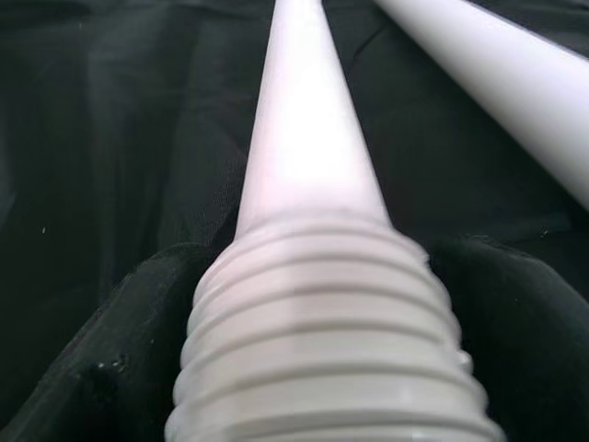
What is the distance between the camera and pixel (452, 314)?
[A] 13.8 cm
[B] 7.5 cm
[B] 7.5 cm
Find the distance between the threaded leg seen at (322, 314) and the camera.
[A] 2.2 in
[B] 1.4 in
[A] 2.2 in
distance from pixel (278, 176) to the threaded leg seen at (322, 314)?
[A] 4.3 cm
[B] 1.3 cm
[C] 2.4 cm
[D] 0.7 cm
[A] 4.3 cm
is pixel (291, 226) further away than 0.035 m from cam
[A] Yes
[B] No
[A] Yes
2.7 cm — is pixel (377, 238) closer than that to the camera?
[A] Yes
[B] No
[B] No
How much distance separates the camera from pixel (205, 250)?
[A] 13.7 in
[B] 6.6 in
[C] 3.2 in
[C] 3.2 in
